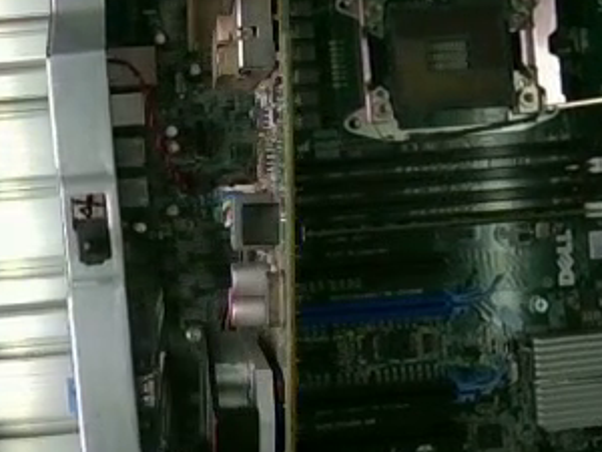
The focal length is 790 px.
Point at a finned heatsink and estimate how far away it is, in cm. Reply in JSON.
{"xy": [578, 380], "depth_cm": 37.2}
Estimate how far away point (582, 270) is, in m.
0.38
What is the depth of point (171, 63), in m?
0.37
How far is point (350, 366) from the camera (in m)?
0.38
